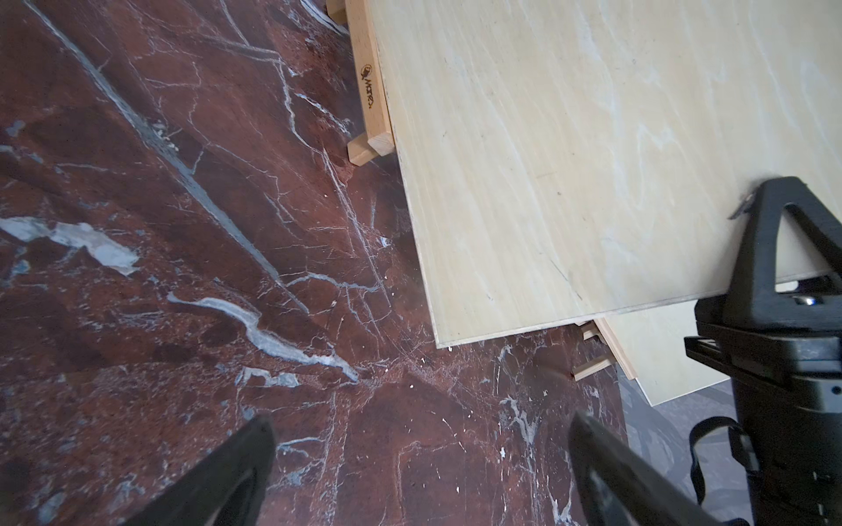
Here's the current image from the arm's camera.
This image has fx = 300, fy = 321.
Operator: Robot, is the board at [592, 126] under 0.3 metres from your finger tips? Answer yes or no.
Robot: yes
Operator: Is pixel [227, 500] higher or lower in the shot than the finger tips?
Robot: lower
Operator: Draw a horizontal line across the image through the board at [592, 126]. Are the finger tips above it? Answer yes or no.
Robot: no
